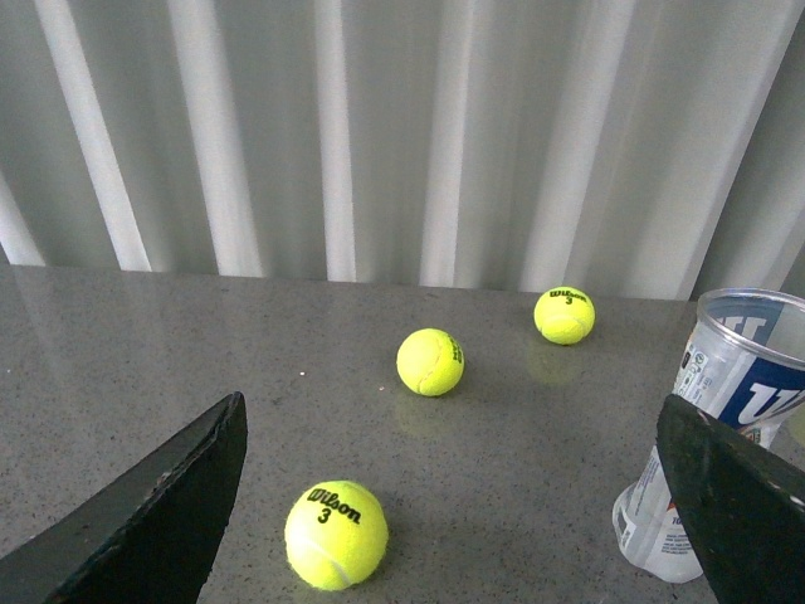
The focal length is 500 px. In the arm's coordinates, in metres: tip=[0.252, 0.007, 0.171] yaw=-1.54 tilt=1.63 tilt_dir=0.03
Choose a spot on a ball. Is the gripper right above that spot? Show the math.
Ball: at (336, 531)
Going straight down, the gripper lands: below the picture
Gap right in the picture ≈ -0.044 m
Gap up in the picture ≈ 0.137 m
Picture right, in the arm's axes = (cos(yaw), sin(yaw)) = (cos(-1.54), sin(-1.54)) = (0.031, -1.000)
Picture up, in the arm's axes = (-sin(yaw), cos(yaw)) = (1.000, 0.031)
Move = gap right × picture right + gap up × picture up = -0.044 × (0.031, -1.000) + 0.137 × (1.000, 0.031) = (0.136, 0.048) m
Target = tip + move = (0.252, 0.007) + (0.136, 0.048) = (0.388, 0.055) m
Length of the move = √(0.136² + 0.048²) = 0.144 m
Lined up (within 0.02 m)? 0.144 ≥ 0.02, so no
